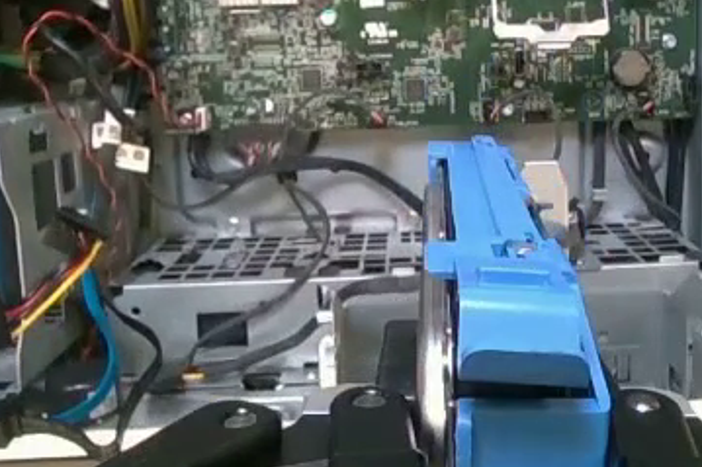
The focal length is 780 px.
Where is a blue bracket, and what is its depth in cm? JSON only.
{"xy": [530, 382], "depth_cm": 10.7}
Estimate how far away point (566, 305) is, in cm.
11.3
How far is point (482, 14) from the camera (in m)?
0.432
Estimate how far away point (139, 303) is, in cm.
36.3
